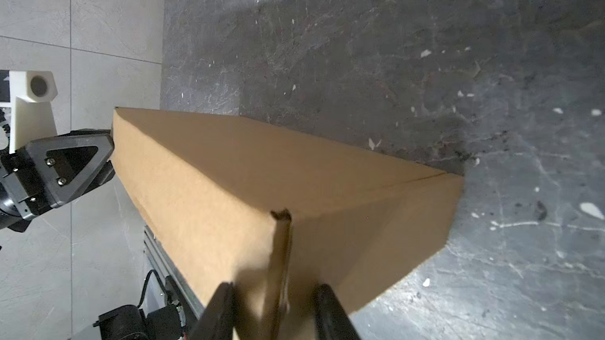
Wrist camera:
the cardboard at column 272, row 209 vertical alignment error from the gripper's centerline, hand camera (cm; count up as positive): 3.4
